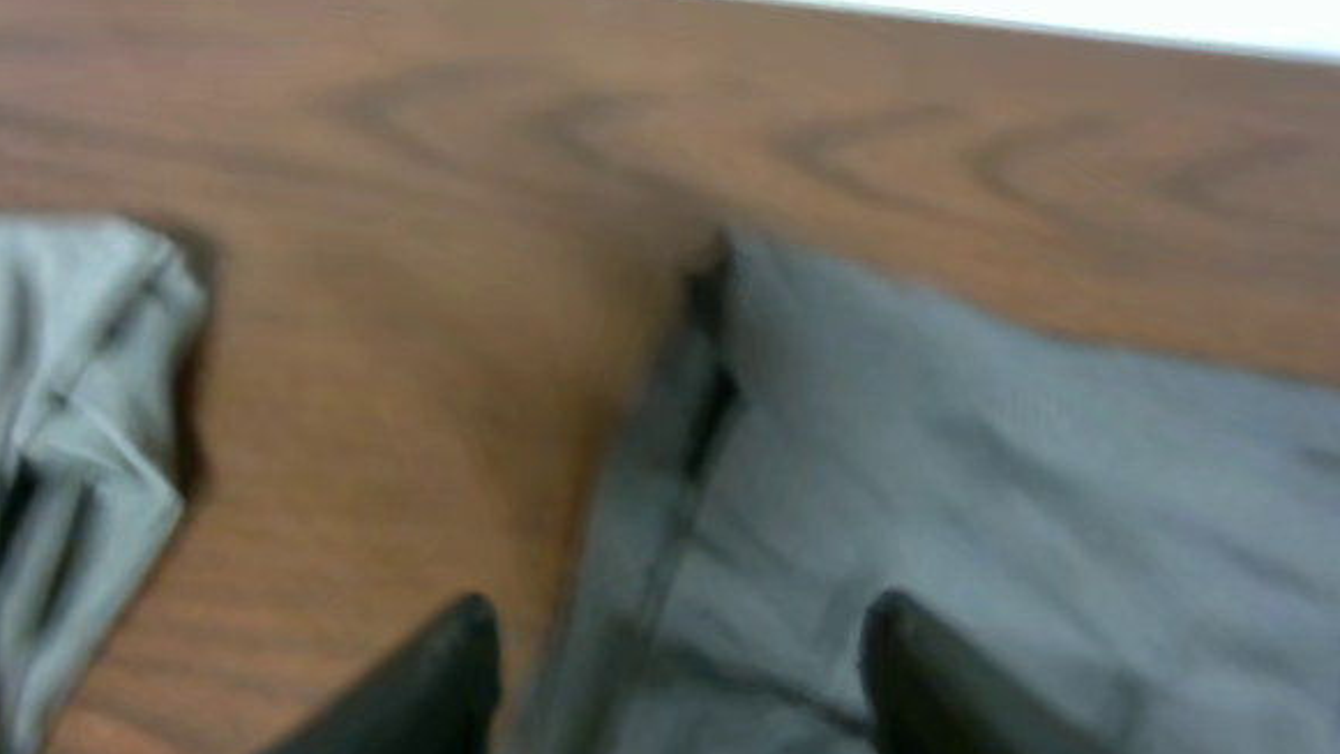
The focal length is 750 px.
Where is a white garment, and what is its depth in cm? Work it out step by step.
Location: (70, 293)
Edges: (72, 220), (72, 683)
Apparent size = 683 - 220 = 463 px
Actual size: about 14.3 cm
Distance = focal length * actual size / apparent size = 750 * 14.3 / 463 = 23.2 cm
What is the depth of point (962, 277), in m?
0.329
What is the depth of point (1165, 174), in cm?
37.4
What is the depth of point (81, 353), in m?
0.224
